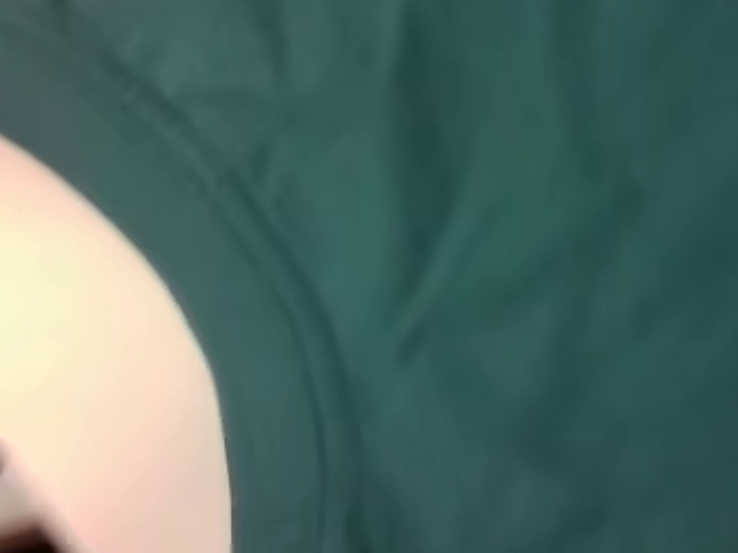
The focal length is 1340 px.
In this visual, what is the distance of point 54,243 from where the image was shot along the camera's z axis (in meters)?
0.31

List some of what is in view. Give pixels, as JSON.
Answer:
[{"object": "ribbed neckline", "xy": [261, 323]}]

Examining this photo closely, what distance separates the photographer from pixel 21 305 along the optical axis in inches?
12.27

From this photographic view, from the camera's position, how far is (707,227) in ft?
0.81

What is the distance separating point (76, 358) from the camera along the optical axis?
306mm

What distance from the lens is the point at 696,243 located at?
0.25 metres

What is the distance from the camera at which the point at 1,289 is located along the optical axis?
314 mm
